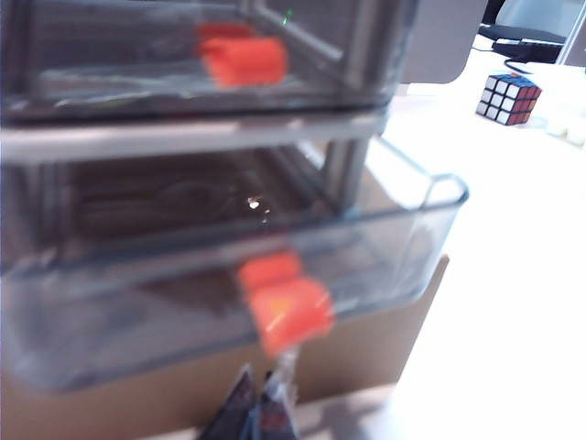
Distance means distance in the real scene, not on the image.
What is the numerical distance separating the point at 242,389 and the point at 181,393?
0.369 feet

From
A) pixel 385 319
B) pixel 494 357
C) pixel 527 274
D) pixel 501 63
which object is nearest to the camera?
pixel 385 319

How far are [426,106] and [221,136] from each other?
0.569m

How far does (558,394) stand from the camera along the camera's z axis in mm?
241

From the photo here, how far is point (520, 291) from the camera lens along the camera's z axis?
31.6 cm

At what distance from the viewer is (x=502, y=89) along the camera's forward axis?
1.819 feet

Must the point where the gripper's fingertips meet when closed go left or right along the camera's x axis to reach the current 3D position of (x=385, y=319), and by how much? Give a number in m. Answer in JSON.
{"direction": "right", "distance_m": 0.048}

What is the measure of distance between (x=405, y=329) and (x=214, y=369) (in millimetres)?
90

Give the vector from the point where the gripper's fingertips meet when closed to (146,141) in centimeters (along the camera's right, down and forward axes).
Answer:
(-3.2, -5.9, 1.8)

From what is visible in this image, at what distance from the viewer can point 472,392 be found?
0.234 m

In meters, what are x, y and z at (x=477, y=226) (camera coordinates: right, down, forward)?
(0.163, 0.005, 0.385)

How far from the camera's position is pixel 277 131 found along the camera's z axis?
126 mm

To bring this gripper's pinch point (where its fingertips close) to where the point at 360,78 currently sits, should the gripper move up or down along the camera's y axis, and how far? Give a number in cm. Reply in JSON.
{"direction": "up", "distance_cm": 8.3}

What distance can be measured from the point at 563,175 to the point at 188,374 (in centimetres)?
49.1

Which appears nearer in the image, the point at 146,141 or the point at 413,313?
the point at 146,141

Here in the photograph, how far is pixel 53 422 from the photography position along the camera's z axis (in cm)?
17.4

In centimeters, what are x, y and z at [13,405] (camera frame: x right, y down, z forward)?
(-11.3, 7.2, 16.2)

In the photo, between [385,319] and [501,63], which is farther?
[501,63]

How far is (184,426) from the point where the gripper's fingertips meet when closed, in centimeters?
12.8

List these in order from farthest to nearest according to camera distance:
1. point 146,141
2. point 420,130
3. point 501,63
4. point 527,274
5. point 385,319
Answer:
1. point 501,63
2. point 420,130
3. point 527,274
4. point 385,319
5. point 146,141

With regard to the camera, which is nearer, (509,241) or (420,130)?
(509,241)

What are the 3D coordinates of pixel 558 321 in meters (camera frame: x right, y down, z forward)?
(0.180, 0.070, 0.293)

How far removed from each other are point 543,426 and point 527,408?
1.1cm

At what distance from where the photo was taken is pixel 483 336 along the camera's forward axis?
0.271 meters

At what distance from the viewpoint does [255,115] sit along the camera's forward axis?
0.125 metres

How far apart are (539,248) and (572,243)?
0.041m

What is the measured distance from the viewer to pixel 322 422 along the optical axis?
0.208 metres
